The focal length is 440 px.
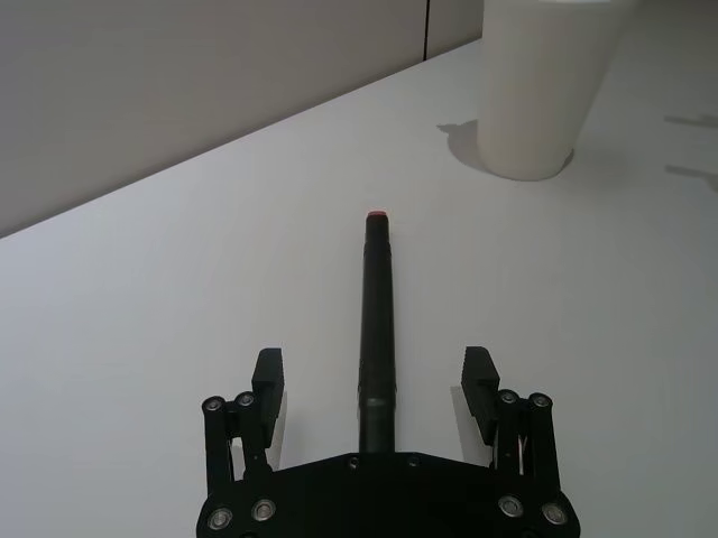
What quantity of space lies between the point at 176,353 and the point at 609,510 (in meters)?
0.191

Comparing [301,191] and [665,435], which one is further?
[301,191]

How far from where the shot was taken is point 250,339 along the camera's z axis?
0.711 feet

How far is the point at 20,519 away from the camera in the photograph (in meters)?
0.160

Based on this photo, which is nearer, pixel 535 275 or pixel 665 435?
pixel 665 435

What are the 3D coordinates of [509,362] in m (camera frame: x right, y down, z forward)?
(0.070, 0.042, 0.202)

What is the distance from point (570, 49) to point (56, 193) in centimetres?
33.1

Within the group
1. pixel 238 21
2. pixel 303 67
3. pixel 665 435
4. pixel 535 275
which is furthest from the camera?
pixel 303 67

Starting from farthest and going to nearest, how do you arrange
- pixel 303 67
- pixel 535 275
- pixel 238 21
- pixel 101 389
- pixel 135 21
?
pixel 303 67
pixel 238 21
pixel 135 21
pixel 535 275
pixel 101 389

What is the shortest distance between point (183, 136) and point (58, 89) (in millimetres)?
87

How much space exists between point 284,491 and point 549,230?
0.738 ft

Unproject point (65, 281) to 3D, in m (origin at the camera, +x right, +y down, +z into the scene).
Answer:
(-0.168, 0.006, 0.251)

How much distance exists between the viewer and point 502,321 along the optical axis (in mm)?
219

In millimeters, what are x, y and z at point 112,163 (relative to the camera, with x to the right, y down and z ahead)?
(-174, -77, 311)

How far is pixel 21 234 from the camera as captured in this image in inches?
11.14

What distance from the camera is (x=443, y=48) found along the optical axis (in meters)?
0.501

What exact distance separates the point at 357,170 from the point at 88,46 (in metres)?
0.185

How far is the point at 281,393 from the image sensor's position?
16.5 cm

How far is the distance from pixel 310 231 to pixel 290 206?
0.032 metres

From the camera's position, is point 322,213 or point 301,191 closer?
point 322,213

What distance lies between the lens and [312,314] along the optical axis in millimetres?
227

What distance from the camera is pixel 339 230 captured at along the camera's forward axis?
0.903ft

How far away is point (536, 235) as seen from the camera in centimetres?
26.5
